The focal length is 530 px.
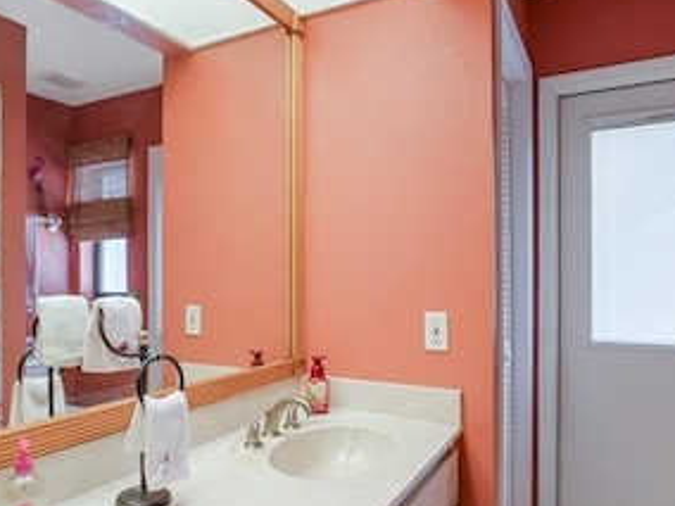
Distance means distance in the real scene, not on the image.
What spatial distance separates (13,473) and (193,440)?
21.2 inches

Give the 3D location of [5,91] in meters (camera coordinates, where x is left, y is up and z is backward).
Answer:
(0.65, 0.31, -0.98)

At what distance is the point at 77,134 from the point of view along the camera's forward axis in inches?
43.3

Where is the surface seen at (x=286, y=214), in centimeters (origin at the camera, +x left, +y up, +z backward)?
(19, 12, -177)

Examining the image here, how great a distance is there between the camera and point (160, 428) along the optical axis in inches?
37.7

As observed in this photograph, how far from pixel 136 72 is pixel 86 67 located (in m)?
0.16

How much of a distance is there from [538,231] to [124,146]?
1749 millimetres

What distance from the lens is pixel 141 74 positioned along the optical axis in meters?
1.33

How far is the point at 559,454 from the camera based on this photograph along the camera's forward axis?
230 centimetres

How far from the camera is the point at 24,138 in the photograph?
3.27 ft

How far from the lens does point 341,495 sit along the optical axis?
3.46 ft

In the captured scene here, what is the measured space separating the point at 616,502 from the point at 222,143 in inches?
82.7

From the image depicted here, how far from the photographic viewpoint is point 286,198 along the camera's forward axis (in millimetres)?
1778

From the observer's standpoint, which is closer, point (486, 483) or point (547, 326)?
point (486, 483)

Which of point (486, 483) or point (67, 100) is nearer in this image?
point (67, 100)

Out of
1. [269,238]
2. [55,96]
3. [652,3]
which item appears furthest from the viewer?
[652,3]

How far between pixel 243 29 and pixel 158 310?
3.13 feet

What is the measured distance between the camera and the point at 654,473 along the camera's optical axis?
2.17 m

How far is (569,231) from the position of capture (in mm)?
2327

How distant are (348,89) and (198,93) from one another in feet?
1.71

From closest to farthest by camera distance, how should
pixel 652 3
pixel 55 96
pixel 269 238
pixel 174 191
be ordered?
1. pixel 55 96
2. pixel 174 191
3. pixel 269 238
4. pixel 652 3

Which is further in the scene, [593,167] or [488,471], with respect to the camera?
[593,167]

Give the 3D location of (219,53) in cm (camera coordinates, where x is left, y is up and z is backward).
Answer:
(38, 60, -163)
